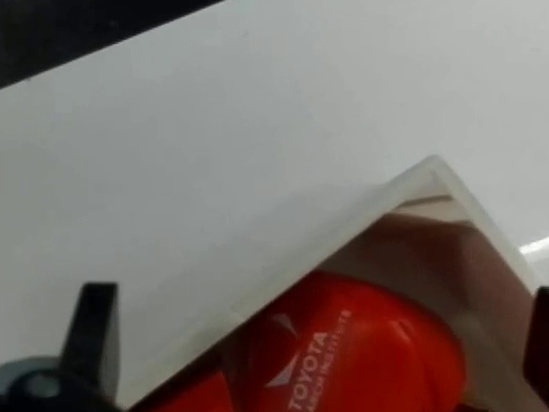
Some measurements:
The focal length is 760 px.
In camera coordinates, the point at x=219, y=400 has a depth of 20 cm.
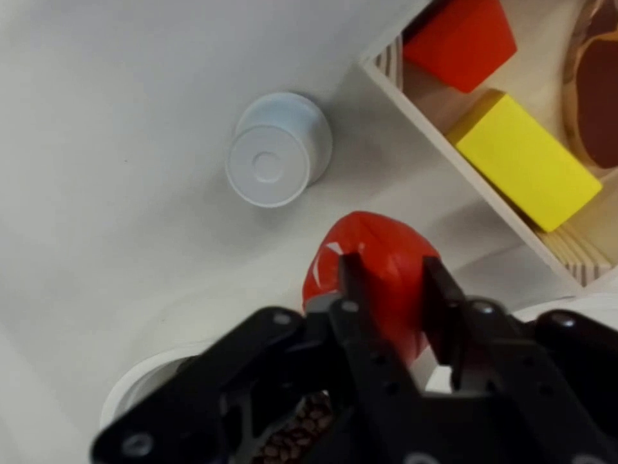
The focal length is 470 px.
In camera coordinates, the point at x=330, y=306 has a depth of 13 cm.
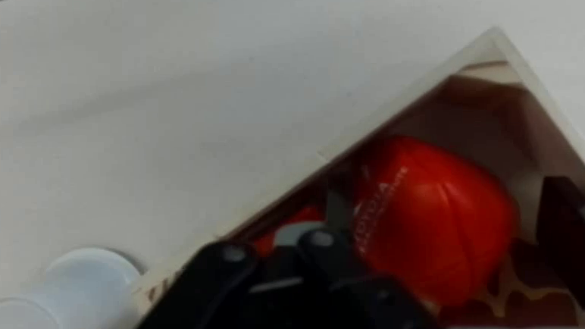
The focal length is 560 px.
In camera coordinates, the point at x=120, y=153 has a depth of 24 cm.
